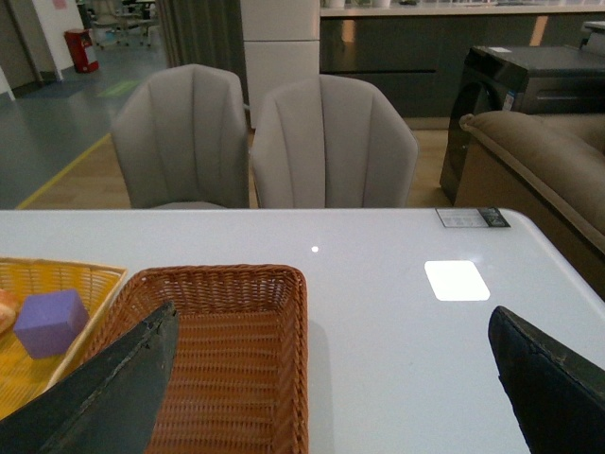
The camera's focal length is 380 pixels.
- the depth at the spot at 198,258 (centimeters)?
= 68.7
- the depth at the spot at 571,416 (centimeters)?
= 7.3
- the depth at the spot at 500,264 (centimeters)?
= 67.8
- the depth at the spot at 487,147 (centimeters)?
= 145.6
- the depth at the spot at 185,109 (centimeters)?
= 122.4
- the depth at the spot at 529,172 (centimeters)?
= 120.1
